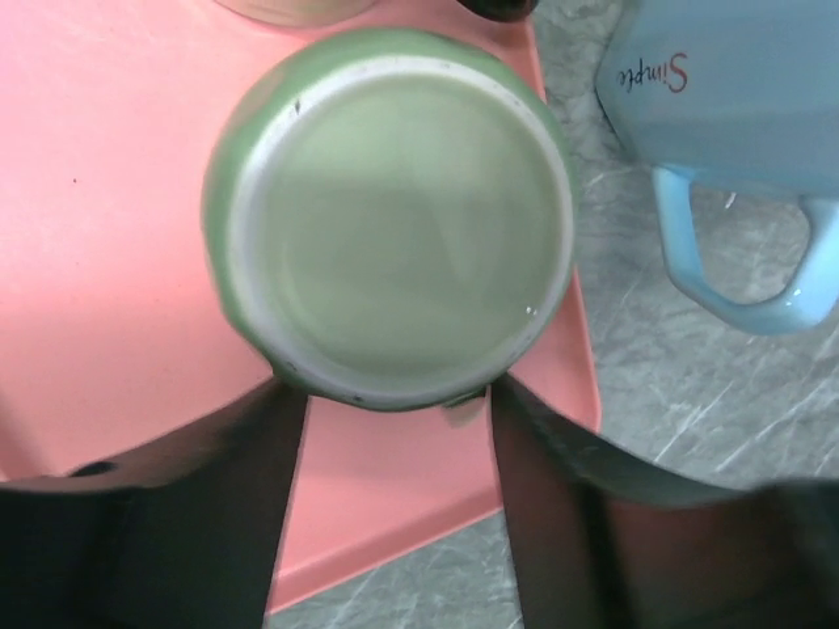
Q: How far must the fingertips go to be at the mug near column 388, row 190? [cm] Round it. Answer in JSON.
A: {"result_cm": 7}
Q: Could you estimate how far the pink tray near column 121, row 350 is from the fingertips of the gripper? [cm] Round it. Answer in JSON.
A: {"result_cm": 10}
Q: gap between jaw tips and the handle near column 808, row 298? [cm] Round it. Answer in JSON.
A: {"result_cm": 11}
